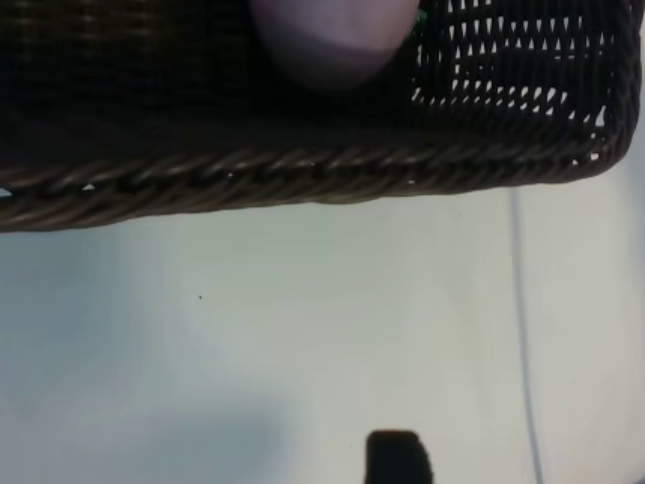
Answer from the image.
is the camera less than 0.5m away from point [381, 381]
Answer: yes
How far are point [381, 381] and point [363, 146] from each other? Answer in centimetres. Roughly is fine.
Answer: Point [363, 146] lies at a distance from point [381, 381] of about 18cm.
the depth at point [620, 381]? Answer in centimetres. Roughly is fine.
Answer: In camera coordinates, point [620, 381] has a depth of 52cm.
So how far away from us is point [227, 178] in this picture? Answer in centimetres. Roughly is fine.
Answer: Point [227, 178] is at a depth of 22cm.
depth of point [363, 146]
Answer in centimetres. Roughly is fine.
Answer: Looking through the camera, point [363, 146] is about 24cm away.
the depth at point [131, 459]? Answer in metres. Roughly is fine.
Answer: Along the camera's viewing axis, point [131, 459] is 0.31m out.
